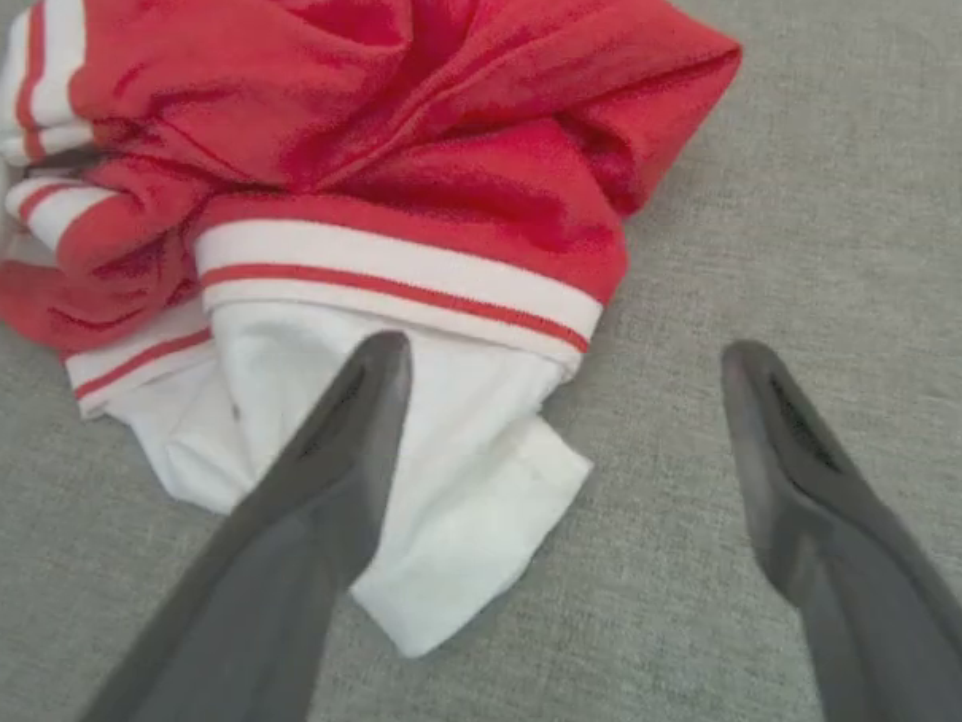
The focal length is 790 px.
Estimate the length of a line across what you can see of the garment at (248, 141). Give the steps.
Physical span: about 14.1 cm
Edges: (34, 4), (583, 357)
Apparent span = sqrt((583 - 34)^2 + (357 - 4)^2) = 653 px
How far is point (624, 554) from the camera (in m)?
0.163
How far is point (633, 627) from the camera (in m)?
0.155
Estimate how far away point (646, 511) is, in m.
0.167
